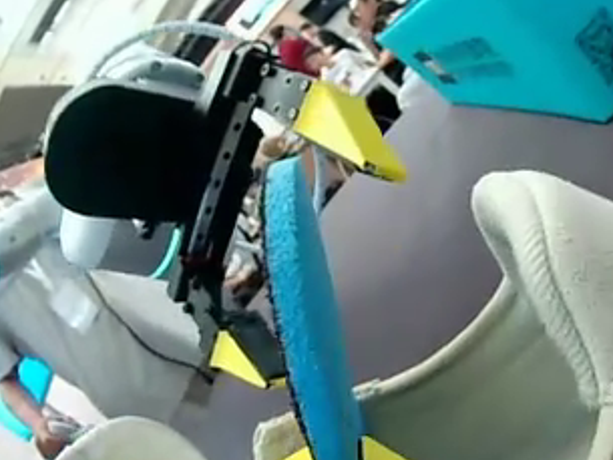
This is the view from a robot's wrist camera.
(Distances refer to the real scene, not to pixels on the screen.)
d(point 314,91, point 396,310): 241 millimetres
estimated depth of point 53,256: 831 millimetres
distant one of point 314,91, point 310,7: point 310,7
